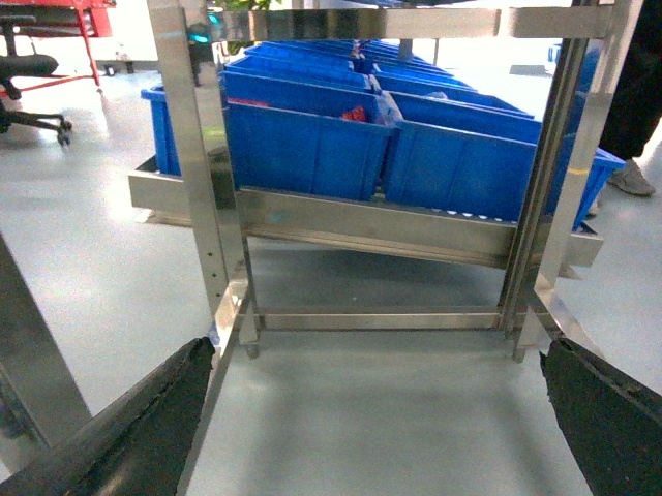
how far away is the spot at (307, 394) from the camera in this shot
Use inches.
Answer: ~31.6 in
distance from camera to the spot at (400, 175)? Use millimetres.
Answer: ~847 mm
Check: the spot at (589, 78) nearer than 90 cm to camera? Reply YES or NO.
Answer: YES
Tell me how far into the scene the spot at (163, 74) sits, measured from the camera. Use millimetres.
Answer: ~628 mm
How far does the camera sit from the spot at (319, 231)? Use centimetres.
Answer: ~85.5 cm
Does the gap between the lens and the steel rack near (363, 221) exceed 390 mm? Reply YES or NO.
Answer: YES
